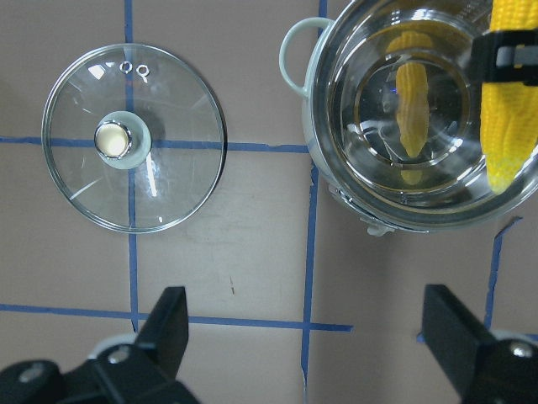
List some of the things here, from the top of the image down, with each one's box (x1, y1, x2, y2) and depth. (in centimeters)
metal pot: [279, 0, 538, 235]; 43.9 cm
glass pot lid: [42, 44, 226, 233]; 45.3 cm

